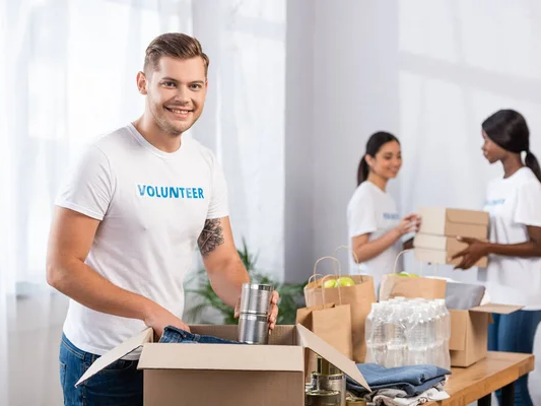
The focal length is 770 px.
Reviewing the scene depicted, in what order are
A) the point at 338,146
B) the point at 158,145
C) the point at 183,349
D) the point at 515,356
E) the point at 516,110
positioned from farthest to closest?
the point at 338,146
the point at 516,110
the point at 515,356
the point at 158,145
the point at 183,349

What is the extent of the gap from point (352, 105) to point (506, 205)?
1.43 metres

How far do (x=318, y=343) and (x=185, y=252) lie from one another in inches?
25.4

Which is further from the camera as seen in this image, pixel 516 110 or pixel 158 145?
pixel 516 110

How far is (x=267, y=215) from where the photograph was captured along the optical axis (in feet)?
16.0

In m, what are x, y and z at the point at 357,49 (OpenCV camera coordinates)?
(0.57, -1.00, 5.01)

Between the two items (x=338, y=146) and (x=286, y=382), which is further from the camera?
(x=338, y=146)

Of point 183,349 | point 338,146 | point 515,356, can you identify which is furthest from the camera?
point 338,146

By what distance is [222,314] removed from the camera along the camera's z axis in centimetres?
460

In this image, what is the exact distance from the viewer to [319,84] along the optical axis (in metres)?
5.18

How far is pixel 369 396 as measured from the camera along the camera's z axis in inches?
71.7

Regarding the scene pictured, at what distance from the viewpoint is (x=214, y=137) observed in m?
4.74

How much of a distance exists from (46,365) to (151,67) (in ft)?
6.42

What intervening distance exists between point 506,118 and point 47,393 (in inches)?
106

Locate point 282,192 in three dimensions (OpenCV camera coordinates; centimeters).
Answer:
(8, -7, 492)

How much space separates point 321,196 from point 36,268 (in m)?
2.30

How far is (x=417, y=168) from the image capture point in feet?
15.4

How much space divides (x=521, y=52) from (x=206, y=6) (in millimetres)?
1876

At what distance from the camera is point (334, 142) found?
16.8 feet

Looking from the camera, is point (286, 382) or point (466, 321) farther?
point (466, 321)

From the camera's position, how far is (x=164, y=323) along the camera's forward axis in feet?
5.44

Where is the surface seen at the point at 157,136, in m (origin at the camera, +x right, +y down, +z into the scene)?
(-0.29, -0.17, 1.98)

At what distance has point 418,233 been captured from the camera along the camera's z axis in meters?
4.13
